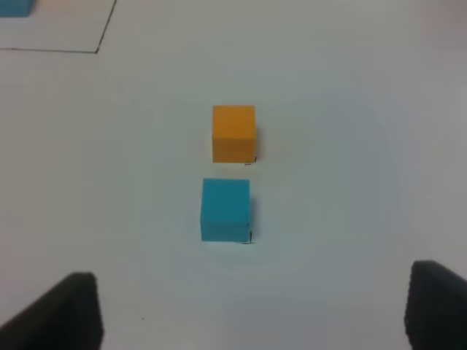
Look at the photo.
Operator: Does the blue cube at (225,211) lie closer than 20cm to the tips of the claw?
Robot: No
